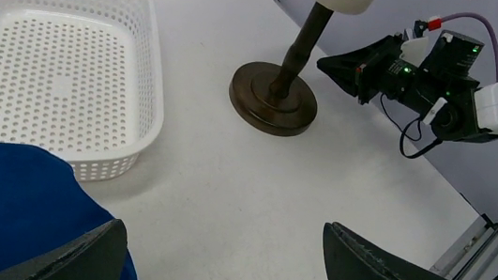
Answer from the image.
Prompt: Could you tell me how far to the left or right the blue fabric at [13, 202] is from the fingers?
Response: left 10.5 cm

